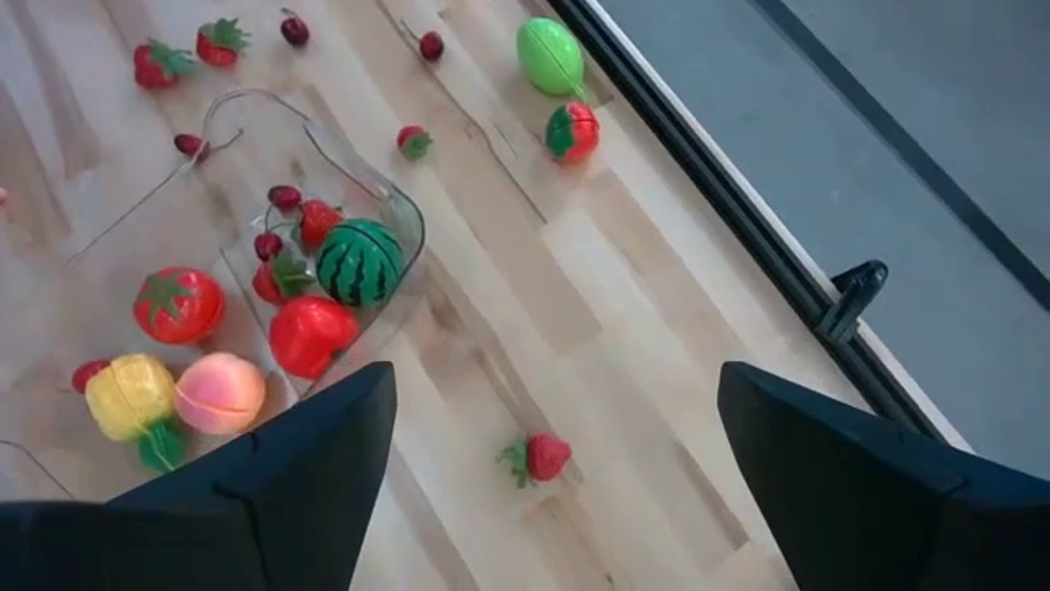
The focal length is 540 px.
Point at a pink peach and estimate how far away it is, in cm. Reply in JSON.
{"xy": [220, 388], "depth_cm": 34.5}
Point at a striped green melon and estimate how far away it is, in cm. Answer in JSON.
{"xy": [358, 260], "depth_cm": 35.9}
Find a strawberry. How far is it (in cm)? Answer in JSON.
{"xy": [220, 35], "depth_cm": 44.0}
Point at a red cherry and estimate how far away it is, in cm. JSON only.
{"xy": [268, 240], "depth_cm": 40.7}
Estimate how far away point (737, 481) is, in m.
0.39
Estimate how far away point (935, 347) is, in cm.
133.1
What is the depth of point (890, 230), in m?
1.42
